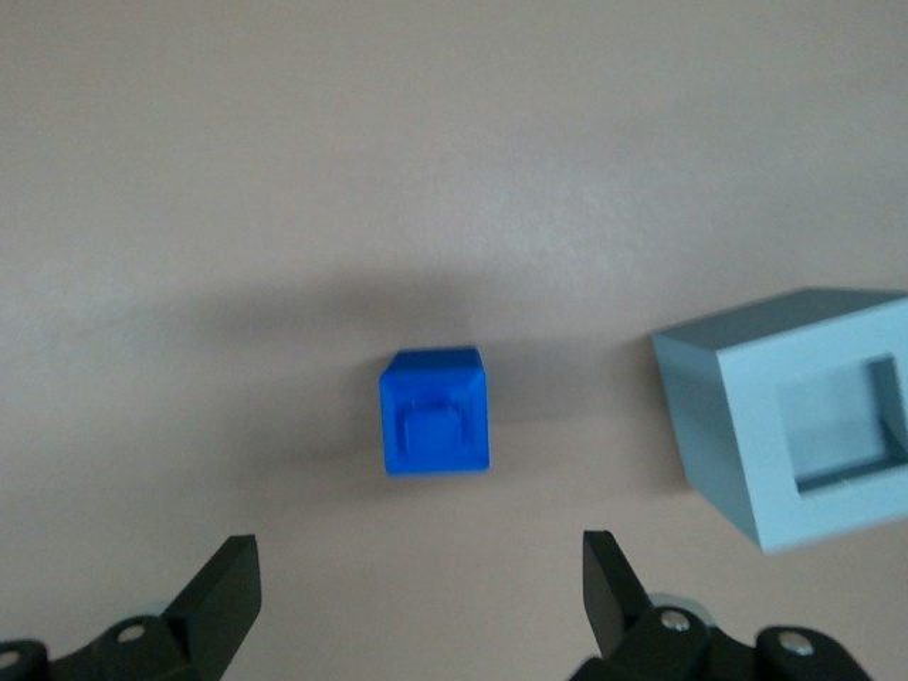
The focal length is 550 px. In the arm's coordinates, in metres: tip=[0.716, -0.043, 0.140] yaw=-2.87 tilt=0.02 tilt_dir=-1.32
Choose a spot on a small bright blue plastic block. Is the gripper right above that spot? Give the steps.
Small bright blue plastic block: at (436, 413)
Where the gripper would land: (436, 459)
Gap right in the image: about 0.000 m
Gap up in the image: about 0.019 m
Image right, in the arm's axes = (cos(yaw), sin(yaw)) = (cos(-2.87), sin(-2.87)) = (-0.963, -0.268)
Image up, in the arm's axes = (-sin(yaw), cos(yaw)) = (0.268, -0.963)
Move = gap right * image right + gap up * image up = 0.000 * (-0.963, -0.268) + 0.019 * (0.268, -0.963) = (0.005, -0.018) m
Goal = tip + move = (0.716, -0.043) + (0.005, -0.018) = (0.721, -0.061) m
Distance to move = sqrt(0.005^2 + (-0.018)^2) = 0.019 m
Lined up (within 0.02 m)? 0.019 < 0.02, so yes
